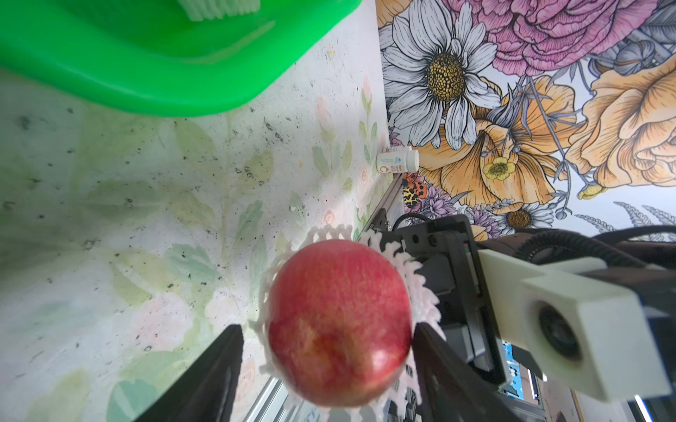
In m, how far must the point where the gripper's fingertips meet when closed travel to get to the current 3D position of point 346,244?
0.036

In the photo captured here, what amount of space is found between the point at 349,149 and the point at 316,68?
5.11 inches

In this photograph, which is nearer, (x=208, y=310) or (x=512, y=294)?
(x=512, y=294)

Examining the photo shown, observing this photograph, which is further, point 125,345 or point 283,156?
point 283,156

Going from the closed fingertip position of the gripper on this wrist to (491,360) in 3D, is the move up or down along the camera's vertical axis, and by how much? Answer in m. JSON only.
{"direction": "down", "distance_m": 0.041}

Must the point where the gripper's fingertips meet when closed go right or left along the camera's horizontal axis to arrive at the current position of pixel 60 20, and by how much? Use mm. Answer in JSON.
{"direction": "left", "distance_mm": 58}

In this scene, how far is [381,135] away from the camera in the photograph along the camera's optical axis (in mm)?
541

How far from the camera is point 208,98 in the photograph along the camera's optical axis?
3.09 inches

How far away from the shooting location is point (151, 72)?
6.5 cm

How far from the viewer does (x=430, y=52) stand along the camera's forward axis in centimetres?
55.9

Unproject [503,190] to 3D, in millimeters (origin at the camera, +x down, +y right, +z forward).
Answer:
(-35, 447, 613)

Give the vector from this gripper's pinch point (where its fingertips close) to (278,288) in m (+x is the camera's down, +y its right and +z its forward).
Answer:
(-0.019, -0.021, 0.001)

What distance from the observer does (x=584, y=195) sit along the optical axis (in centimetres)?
54.3

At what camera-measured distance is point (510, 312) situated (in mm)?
132

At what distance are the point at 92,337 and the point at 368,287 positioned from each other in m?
0.149

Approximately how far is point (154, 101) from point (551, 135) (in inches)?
28.20

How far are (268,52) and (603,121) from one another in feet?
2.291

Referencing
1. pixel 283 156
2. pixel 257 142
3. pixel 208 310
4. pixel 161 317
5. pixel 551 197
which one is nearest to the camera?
pixel 161 317

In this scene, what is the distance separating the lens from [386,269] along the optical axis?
9.8 cm

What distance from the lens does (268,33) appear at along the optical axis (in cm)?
11.0

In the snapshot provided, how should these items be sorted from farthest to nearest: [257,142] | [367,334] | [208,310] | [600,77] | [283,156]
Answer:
[600,77] > [283,156] > [257,142] > [208,310] > [367,334]

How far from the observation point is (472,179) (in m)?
0.637

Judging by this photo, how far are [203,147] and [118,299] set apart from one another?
0.103 meters

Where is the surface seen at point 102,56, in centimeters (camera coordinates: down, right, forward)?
(-3.3, -5.4, 5.6)

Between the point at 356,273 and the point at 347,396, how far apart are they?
3.9 centimetres

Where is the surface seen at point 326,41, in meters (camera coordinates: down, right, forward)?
(-0.213, -0.005, 0.331)

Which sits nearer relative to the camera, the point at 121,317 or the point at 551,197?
the point at 121,317
